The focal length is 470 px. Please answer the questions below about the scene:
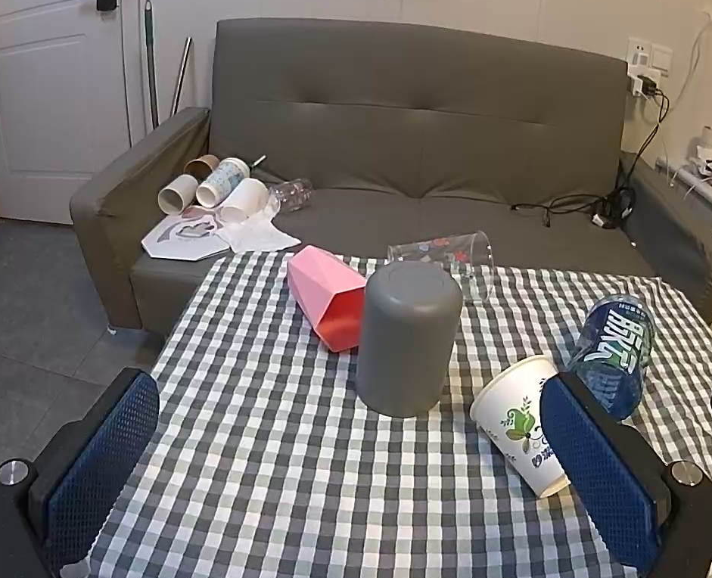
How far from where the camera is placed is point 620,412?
0.307 metres

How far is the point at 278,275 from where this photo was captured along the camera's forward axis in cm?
49.5

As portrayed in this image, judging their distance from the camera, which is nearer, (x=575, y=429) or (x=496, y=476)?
(x=575, y=429)

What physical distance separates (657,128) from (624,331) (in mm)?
1206

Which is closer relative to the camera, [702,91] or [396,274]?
[396,274]

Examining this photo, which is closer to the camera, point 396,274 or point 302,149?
point 396,274

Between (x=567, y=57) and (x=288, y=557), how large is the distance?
1.255 metres

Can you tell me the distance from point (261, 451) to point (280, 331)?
0.134m

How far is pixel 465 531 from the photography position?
26.1cm

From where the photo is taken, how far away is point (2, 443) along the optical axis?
2.554 ft

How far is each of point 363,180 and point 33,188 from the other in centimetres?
133.2

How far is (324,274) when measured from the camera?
1.314ft

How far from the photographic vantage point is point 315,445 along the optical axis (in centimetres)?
31.6

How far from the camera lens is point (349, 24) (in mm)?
1071

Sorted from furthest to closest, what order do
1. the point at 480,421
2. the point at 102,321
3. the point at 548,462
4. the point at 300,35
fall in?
the point at 102,321, the point at 300,35, the point at 480,421, the point at 548,462

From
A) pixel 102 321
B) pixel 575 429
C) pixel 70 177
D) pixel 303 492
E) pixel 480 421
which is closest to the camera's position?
pixel 575 429

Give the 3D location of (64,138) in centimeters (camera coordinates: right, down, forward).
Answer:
(-104.8, -51.6, 136.9)

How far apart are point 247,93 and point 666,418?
1182mm

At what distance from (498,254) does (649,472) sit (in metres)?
0.942

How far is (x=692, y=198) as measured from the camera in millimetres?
1067

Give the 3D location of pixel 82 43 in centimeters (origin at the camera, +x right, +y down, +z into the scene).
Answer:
(-90.3, -78.3, 117.8)

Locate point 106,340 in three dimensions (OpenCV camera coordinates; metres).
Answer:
(-0.654, 0.149, 1.100)

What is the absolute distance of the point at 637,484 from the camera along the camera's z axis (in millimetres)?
70
